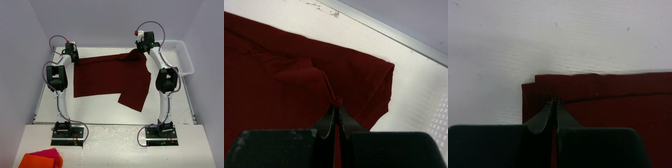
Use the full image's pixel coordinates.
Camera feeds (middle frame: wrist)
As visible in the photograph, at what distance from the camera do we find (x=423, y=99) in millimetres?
272

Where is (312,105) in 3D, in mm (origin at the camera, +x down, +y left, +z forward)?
(37, 40, 236)

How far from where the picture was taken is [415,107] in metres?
0.27

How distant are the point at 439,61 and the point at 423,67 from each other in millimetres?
36

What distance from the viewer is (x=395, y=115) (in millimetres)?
271

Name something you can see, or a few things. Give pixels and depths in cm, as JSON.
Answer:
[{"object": "sleeve", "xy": [374, 80], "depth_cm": 24.3}]

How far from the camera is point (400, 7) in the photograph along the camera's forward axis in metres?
0.22

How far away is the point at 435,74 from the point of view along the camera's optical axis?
0.27 meters

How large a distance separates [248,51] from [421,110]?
13.62 inches

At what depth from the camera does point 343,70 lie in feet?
0.81

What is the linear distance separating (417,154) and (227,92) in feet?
0.99

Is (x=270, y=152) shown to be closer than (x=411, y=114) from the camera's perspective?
Yes

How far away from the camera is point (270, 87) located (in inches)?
9.55

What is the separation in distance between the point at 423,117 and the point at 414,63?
0.11 meters

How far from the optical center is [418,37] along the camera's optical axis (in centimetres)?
26.6

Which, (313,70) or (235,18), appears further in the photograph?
(235,18)

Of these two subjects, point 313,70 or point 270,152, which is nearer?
point 270,152

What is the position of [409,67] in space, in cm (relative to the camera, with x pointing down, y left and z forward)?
(-3.2, -14.7, 27.1)
